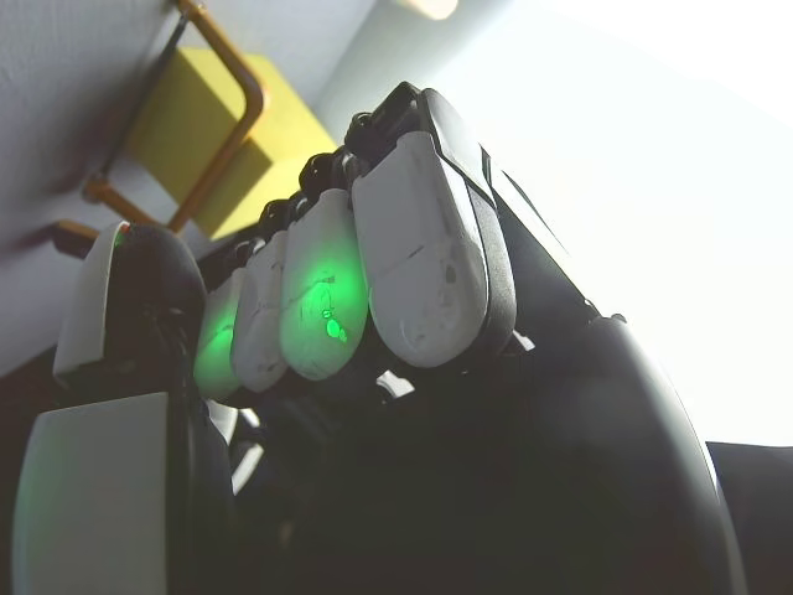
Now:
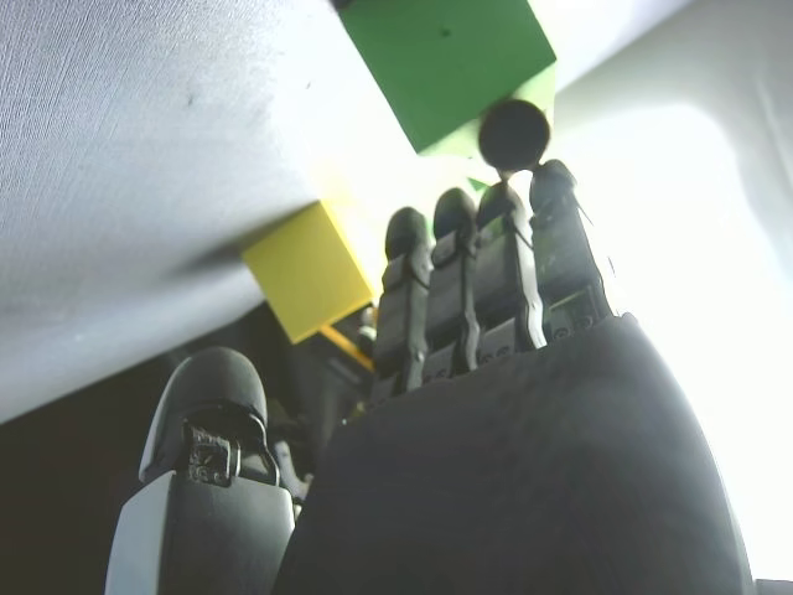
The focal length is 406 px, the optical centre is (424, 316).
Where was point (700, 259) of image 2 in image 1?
[733, 40]
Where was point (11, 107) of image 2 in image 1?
out of view
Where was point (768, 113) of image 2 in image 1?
out of view
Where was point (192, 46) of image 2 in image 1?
out of view
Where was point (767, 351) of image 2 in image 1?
out of view
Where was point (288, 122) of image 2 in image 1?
out of view
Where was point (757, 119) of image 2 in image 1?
out of view
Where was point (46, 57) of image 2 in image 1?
out of view
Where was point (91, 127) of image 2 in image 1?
out of view
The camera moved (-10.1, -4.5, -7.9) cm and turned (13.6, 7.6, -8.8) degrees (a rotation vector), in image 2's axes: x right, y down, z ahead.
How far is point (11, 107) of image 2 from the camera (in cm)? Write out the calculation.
In image 1: out of view, so can't triangulate
Depth ≈ 12.1 cm
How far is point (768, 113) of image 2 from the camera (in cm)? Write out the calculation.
In image 1: out of view, so can't triangulate
Depth ≈ 45.8 cm
